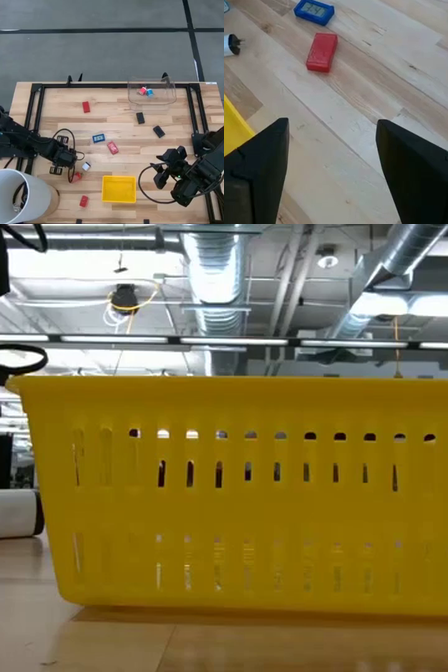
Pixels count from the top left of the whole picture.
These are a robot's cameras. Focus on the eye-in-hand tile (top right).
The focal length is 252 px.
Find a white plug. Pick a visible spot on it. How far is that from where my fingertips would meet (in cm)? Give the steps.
Where the fingertips would meet: pixel (333, 129), depth ~ 10.9 cm
White plug: pixel (225, 45), depth ~ 40.9 cm
Forward = object depth - fingertip depth = 40.9 - 10.9 = 30.0 cm
Right of the fingertips ~ -14.8 cm
Down from the fingertips ~ -8.6 cm
Total distance = sqrt(forward**2 + right**2 + down**2) = sqrt(30.0**2 + (-14.8)**2 + (-8.6)**2) = 34.5 cm
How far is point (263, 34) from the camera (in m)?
0.44
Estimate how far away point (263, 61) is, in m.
0.41
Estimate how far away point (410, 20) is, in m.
0.40
